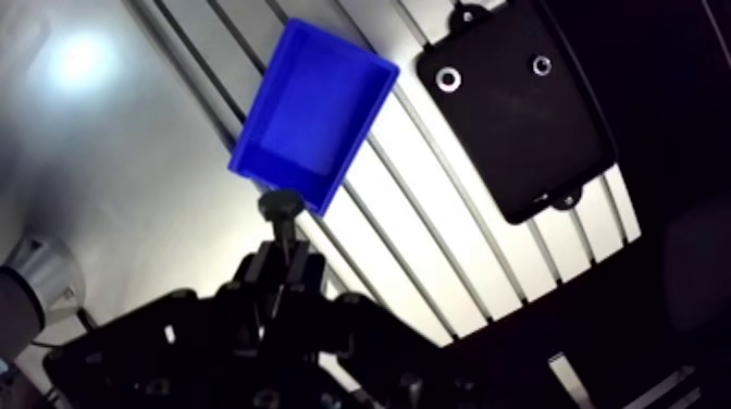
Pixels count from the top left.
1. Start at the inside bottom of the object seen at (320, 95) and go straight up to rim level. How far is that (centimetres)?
7 cm
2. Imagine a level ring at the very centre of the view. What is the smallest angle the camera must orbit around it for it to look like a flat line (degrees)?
69°
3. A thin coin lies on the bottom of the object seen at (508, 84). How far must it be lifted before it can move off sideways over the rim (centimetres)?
1 cm
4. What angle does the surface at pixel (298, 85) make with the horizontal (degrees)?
3°
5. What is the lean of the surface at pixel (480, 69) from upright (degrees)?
88°
